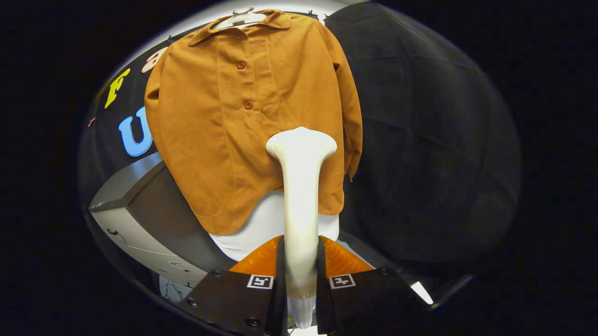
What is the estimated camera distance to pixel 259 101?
227 mm

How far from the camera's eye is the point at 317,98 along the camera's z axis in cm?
25.9

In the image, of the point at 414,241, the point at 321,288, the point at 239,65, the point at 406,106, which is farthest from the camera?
the point at 414,241

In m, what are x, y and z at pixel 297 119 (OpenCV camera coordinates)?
(-0.008, -0.115, 0.263)

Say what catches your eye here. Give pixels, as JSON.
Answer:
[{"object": "hanging rust-orange buttoned shirt", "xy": [220, 121]}, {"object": "white plastic garment steamer", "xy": [301, 187]}]

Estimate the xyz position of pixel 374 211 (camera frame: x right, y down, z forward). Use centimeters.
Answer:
(40.0, 23.1, 74.7)

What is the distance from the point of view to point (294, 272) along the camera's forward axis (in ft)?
0.316

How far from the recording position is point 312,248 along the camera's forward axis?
0.110 m

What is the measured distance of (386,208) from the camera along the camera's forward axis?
2.188ft

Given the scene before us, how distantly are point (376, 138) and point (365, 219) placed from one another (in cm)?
54.1

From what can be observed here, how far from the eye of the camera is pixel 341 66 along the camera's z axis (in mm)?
240

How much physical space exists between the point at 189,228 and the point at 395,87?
0.864 meters

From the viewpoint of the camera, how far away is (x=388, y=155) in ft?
1.966

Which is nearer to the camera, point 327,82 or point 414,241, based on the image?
point 327,82

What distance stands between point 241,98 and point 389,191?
2.325 feet

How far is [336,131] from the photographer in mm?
291

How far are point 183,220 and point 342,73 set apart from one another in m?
0.506

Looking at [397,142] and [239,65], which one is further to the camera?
[397,142]
